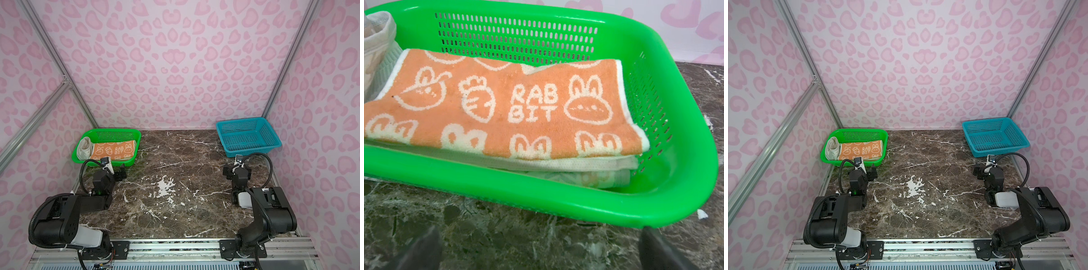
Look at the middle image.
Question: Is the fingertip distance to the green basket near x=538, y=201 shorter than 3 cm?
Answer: Yes.

